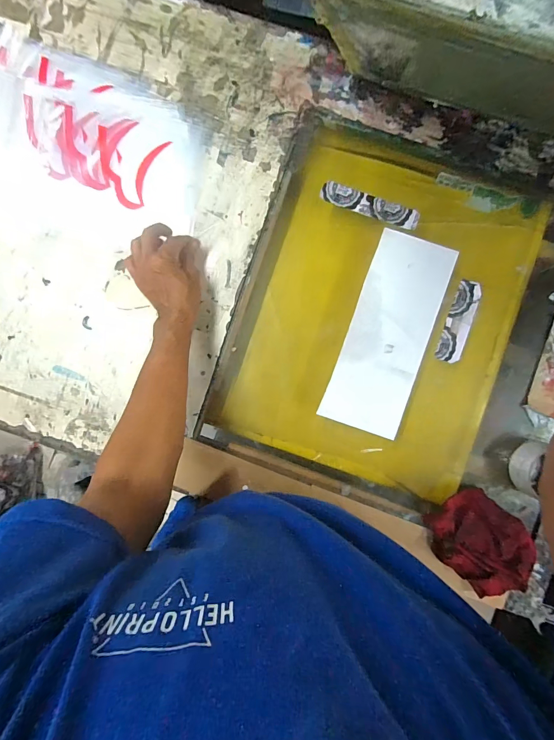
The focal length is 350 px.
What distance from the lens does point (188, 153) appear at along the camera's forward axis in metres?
0.540

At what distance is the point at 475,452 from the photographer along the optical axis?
55.7cm

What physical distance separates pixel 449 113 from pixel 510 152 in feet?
0.349

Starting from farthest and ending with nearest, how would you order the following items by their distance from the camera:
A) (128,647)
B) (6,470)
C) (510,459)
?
(6,470) > (510,459) > (128,647)

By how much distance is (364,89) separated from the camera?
0.530 m

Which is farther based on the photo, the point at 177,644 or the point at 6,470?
the point at 6,470

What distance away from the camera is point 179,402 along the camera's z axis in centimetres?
42.9

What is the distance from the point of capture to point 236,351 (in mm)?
544

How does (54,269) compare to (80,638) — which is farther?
(54,269)

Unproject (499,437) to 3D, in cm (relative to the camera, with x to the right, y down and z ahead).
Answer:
(33.9, 10.4, 53.2)

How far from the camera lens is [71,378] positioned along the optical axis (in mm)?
542

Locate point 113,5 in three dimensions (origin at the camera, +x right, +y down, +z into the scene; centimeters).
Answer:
(-24.4, -54.1, 54.2)

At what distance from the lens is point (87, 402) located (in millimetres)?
544

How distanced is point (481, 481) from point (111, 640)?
1.773 ft

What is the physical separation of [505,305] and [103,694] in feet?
2.132

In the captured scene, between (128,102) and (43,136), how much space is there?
136mm

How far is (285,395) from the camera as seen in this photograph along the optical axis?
1.940 feet

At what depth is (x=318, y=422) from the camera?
58.9cm

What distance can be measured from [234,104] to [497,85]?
37.1cm

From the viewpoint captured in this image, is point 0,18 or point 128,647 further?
point 0,18

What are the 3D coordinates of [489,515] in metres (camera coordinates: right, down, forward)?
(0.304, 0.209, 0.496)

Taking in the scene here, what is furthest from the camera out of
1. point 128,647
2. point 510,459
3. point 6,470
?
point 6,470

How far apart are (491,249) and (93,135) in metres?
0.640
